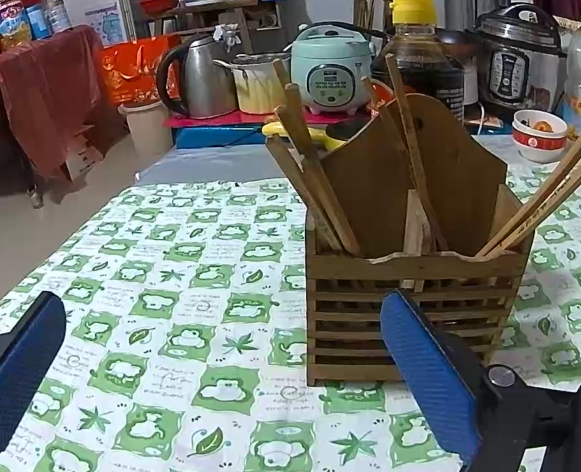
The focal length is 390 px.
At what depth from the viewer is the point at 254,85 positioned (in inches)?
37.35

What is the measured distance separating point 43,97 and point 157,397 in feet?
5.474

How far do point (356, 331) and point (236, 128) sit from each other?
0.788 meters

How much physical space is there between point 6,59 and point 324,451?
1663mm

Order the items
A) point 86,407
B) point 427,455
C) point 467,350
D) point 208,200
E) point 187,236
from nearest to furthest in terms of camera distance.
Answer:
point 467,350 → point 427,455 → point 86,407 → point 187,236 → point 208,200

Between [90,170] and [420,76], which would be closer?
[420,76]

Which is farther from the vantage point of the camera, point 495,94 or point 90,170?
point 90,170

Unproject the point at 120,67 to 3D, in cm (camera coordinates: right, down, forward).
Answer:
(-87.3, -87.2, 177.4)

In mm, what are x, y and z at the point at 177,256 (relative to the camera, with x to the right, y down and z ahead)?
(-131, 26, 446)

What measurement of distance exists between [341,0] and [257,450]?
96.42 inches

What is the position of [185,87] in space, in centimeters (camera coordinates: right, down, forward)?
(-28.1, -40.5, 98.7)

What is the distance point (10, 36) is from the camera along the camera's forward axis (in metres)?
1.198

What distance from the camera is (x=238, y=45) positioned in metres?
1.903

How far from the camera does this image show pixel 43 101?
4.623ft

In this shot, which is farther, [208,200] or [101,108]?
[101,108]

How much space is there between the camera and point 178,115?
41.45 inches

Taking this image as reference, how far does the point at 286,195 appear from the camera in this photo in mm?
575

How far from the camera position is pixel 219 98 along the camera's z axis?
998 millimetres

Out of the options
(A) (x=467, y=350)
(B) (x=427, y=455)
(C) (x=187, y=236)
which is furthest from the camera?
(C) (x=187, y=236)

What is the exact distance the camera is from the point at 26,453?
20.6 cm

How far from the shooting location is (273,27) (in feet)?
6.354

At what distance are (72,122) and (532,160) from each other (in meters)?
1.917

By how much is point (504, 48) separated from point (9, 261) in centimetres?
180.4
